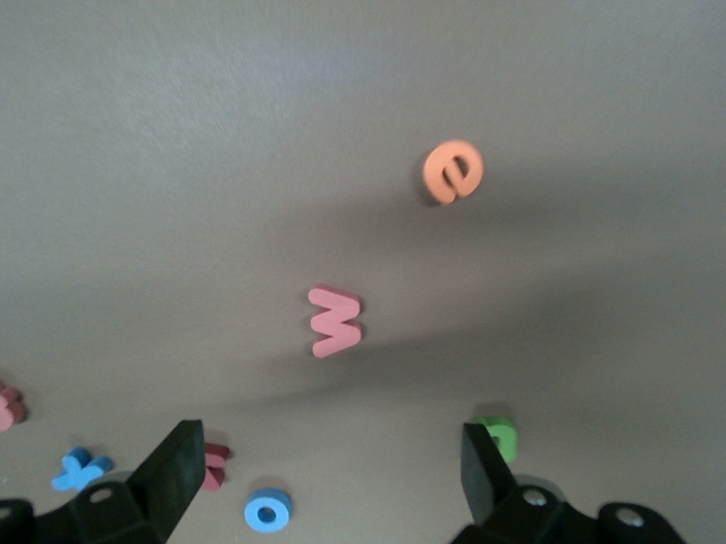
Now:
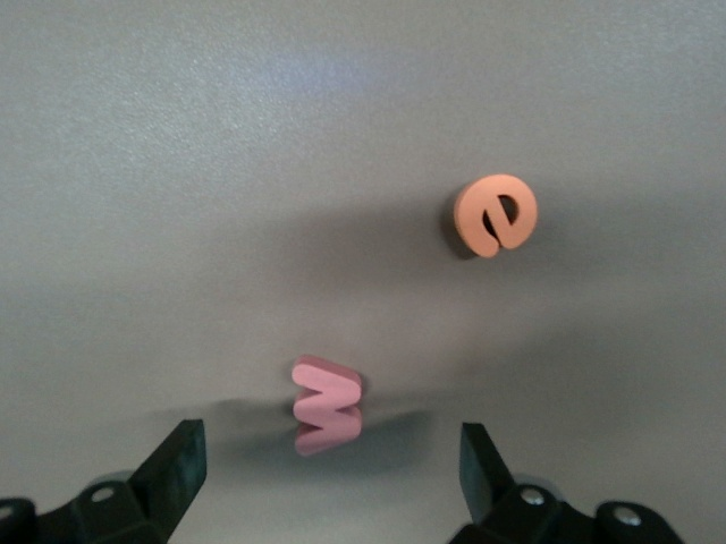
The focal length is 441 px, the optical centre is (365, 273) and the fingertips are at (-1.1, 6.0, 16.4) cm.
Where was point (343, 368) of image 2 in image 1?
[346, 292]
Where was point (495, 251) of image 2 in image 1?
[452, 198]
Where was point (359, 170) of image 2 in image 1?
[351, 143]
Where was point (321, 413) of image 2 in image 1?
[331, 325]
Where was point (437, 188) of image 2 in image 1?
[409, 154]
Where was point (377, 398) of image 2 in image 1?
[373, 315]
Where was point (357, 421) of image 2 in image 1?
[358, 330]
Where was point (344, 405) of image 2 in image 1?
[348, 318]
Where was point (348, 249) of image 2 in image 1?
[346, 203]
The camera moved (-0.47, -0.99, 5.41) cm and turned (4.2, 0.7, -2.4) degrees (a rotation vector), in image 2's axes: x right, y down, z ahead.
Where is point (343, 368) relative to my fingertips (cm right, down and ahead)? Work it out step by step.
Match in image 1: (346, 292)
Lens distortion: small
Without the rotation = (346, 292) rotated by (-4.2, -0.7, 2.4) degrees = (339, 324)
Shift in y = 324 - 368 = -44 px
Pixels from centre = 324 - 273 = 51 px
Depth = (focal length * move down - pixels from centre * move ahead) / shift = (441 * (-0.99) - 51 * 5.41) / (-44) = (-436.59 - 275.91) / (-44) = -712.5 / (-44) = 16.2 cm
Right of the camera = (x - centre x) * depth / focal length = (343 - 365) * 16.2 / 441 = -0.8 cm
Down from the camera = (y - centre y) * depth / focal length = (368 - 273) * 16.2 / 441 = 3.5 cm
From the fingertips = (right, down, depth) - fingertips = (-0.8, 3.5, 16.2) - (-1.1, 6.0, 16.4) = (0.3, -2.5, -0.2) cm
If I closed now, would that point be between the fingertips? no
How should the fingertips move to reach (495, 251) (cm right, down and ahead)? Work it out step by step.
Match in image 1: (452, 198)
Lens distortion: small
Without the rotation = (452, 198) rotated by (-4.2, -0.7, 2.4) degrees = (448, 235)
Shift in x = 448 - 495 = -47 px
Pixels from centre = 448 - 365 = 83 px
Depth = (focal length * move right - pixels from centre * move ahead) / shift = (441 * (-0.47) - 83 * 5.41) / (-47) = (-207.27 - 449.03) / (-47) = -656.3 / (-47) = 14.0 cm
Right of the camera = (x - centre x) * depth / focal length = (495 - 365) * 14.0 / 441 = 4.1 cm
Down from the camera = (y - centre y) * depth / focal length = (251 - 273) * 14.0 / 441 = -0.7 cm
From the fingertips = (right, down, depth) - fingertips = (4.1, -0.7, 14.0) - (-1.1, 6.0, 16.4) = (5.2, -6.7, -2.4) cm
If I closed now, would that point be between the fingertips? no
